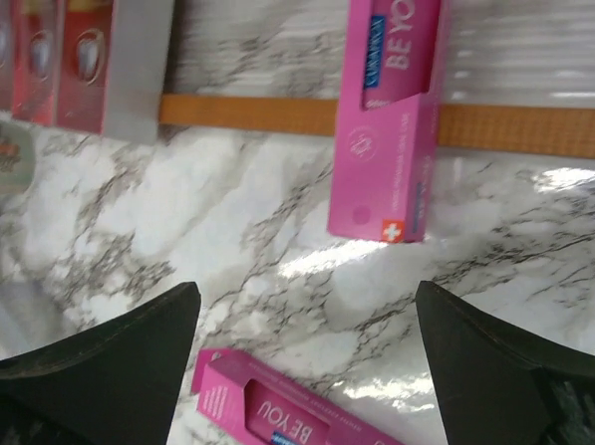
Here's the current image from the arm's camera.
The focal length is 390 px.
### If the camera were level and pointing due north, would the red carton at <36, 17> be toward the east or west?
A. west
B. east
A. west

### Panning which way, left or right, would bring the red carton at <36, 17> through the centre of the view before it exits?
A. left
B. right
A. left

